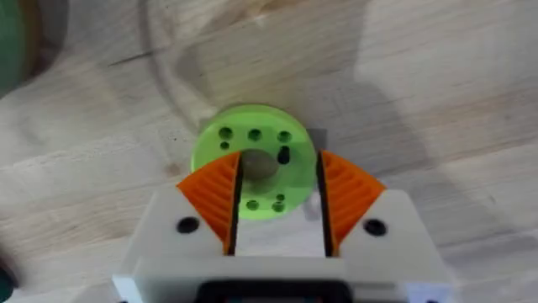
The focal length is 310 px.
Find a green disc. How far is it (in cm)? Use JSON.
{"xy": [255, 130], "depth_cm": 20.6}
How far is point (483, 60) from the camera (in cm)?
19.5
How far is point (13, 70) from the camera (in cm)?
16.6
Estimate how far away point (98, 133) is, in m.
0.224
